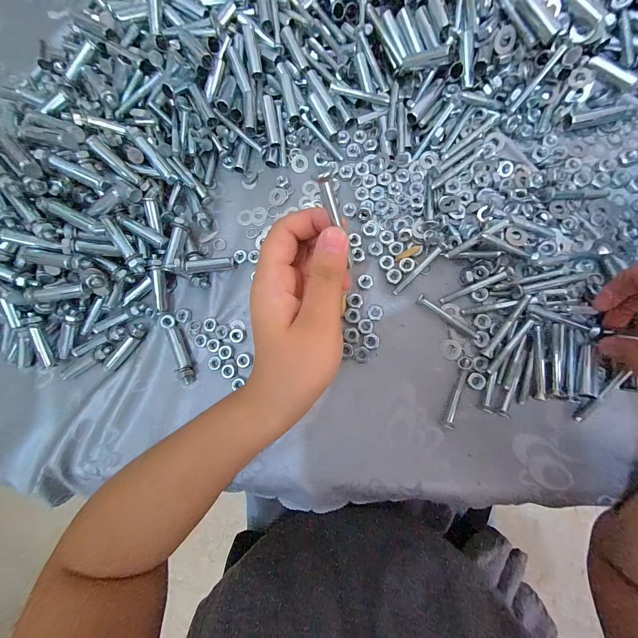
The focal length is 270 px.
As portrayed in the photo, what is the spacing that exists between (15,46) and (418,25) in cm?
53.1

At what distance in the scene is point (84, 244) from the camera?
0.235 meters

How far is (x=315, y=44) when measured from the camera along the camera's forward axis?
262 mm

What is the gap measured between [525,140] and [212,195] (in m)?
0.290

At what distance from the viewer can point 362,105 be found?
25.9 centimetres

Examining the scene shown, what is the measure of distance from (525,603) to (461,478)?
0.298 meters

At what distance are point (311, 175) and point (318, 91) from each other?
0.071 meters

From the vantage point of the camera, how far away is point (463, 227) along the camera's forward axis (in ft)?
0.747

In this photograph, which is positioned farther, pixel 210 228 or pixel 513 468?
pixel 210 228

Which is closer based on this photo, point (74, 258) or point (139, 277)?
point (74, 258)

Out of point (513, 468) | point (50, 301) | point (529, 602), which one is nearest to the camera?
point (513, 468)

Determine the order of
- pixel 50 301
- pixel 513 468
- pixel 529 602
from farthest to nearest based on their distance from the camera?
pixel 529 602, pixel 50 301, pixel 513 468

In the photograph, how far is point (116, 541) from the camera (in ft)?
0.600

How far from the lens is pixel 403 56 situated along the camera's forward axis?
0.240m

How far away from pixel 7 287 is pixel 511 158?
1.447 ft

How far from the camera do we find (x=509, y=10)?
213mm

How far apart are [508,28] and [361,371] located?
0.295 metres

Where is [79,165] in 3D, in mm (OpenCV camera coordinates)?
(-197, -127, 223)

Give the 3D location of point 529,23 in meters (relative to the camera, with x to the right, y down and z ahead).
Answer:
(0.160, -0.226, 0.207)

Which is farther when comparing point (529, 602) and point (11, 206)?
point (529, 602)

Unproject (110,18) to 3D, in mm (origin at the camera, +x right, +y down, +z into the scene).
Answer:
(-204, -294, 265)

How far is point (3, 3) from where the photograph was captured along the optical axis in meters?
0.374

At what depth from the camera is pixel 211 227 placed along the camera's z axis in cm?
26.9
